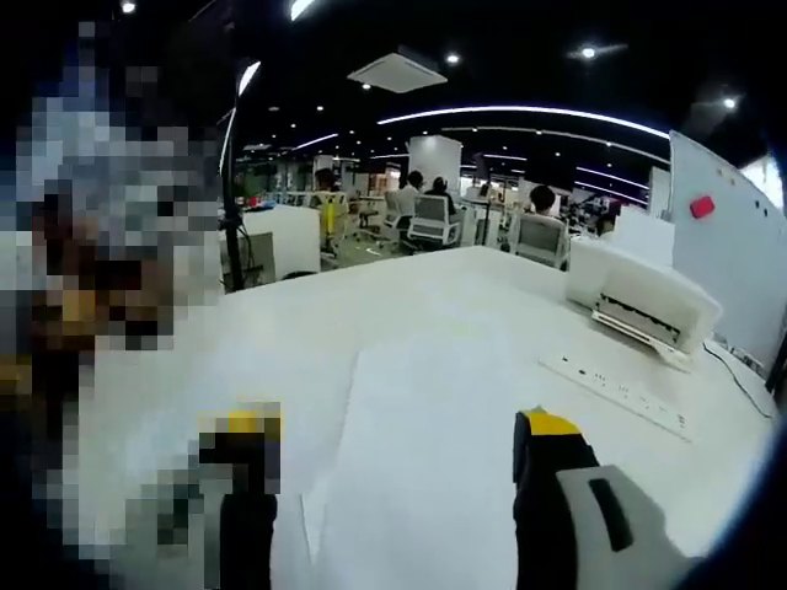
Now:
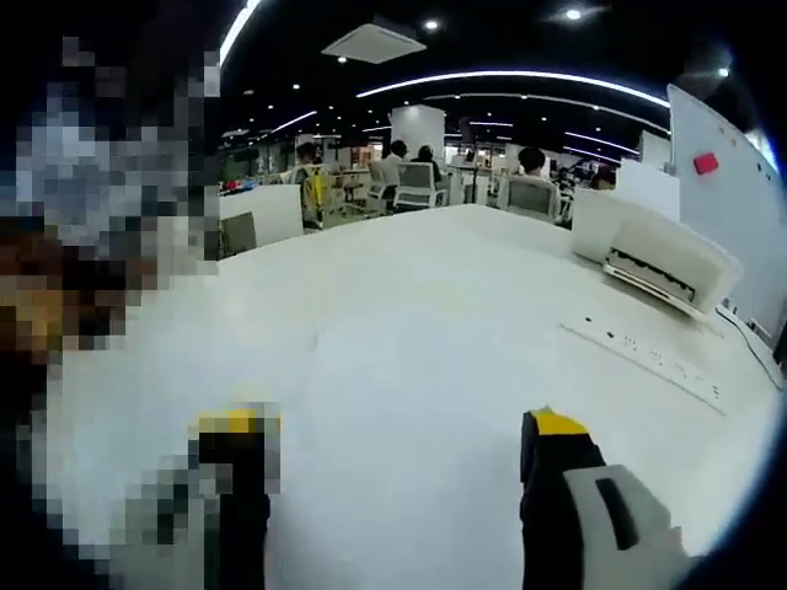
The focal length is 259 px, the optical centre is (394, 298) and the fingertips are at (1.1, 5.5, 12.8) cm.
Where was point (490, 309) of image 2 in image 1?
[485, 348]
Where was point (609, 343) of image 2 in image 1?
[580, 379]
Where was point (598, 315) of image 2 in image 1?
[576, 356]
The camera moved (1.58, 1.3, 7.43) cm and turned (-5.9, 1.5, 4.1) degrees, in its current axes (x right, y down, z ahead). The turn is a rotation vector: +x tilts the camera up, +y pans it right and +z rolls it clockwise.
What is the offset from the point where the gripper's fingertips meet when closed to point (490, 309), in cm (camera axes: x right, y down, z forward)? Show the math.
In image 1: (485, 348)
Lens distortion: too large to triangulate
Depth ~ 24.6 cm
Right of the camera ~ 9.5 cm
Down from the camera ~ 1.1 cm
From the fingertips = (right, down, depth) - fingertips = (9.5, 1.1, 24.6) - (1.1, 5.5, 12.8) = (8.4, -4.4, 11.8) cm
Would the fingertips close on that exact spot? no
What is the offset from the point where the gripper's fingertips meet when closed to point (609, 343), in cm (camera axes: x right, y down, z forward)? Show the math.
In image 1: (580, 379)
Lens distortion: too large to triangulate
Depth ~ 19.0 cm
Right of the camera ~ 21.6 cm
Down from the camera ~ 4.5 cm
From the fingertips = (right, down, depth) - fingertips = (21.6, 4.5, 19.0) - (1.1, 5.5, 12.8) = (20.5, -1.0, 6.2) cm
Would the fingertips close on that exact spot? no
